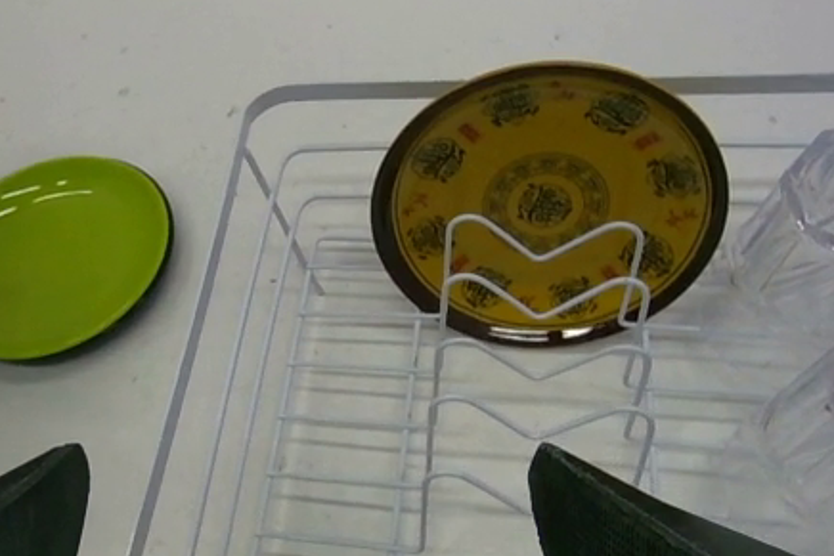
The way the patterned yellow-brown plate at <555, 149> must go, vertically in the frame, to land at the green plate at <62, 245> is down.
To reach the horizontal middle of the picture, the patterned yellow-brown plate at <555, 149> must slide left.
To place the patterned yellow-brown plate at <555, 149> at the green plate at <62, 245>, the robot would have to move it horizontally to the left in the image.
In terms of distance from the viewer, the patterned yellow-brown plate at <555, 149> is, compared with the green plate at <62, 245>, closer.
